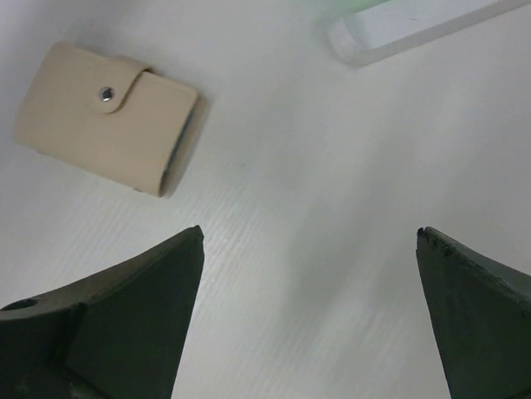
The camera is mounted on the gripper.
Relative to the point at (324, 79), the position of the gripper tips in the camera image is lower.
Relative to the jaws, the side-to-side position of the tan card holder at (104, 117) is 14 cm left.
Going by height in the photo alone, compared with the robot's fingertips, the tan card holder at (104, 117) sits higher.
